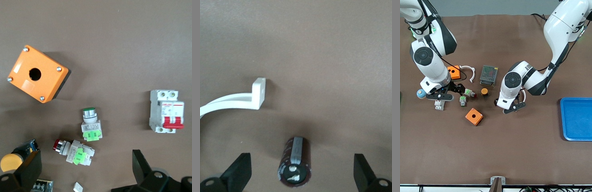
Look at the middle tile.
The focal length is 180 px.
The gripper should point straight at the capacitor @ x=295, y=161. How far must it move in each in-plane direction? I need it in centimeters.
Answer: Left 0.5 cm and up 0.8 cm.
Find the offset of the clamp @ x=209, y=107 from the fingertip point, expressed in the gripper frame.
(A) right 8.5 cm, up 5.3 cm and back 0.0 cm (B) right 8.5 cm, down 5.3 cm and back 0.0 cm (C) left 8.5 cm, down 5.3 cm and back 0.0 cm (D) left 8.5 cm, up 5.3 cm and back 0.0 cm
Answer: D
